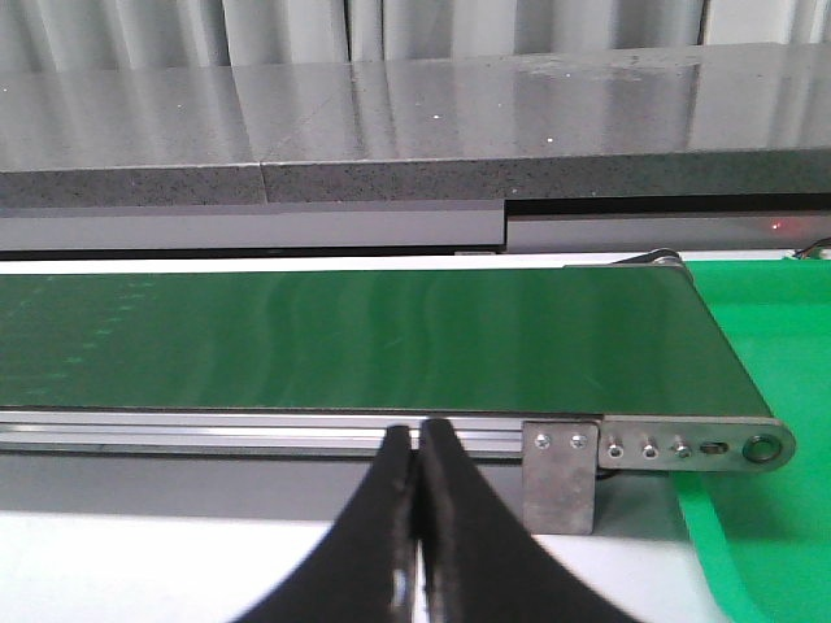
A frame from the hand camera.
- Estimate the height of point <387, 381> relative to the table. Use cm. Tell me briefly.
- It's 7.0 cm up.
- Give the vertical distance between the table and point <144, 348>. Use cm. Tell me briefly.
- Its height is 7.1 cm.
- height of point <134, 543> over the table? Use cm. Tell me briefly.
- Its height is 0.0 cm.
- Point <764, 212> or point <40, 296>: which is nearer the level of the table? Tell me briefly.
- It's point <764, 212>.
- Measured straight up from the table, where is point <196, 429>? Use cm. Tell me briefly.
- Its height is 6.0 cm.
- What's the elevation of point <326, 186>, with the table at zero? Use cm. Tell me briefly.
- It's 7.4 cm up.
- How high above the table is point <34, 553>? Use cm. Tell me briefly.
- Its height is 0.0 cm.
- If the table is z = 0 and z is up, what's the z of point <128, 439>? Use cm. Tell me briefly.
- It's 5.5 cm up.
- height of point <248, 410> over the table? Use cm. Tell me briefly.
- Its height is 7.0 cm.
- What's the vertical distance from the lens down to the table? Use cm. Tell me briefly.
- The camera is at 25.7 cm.
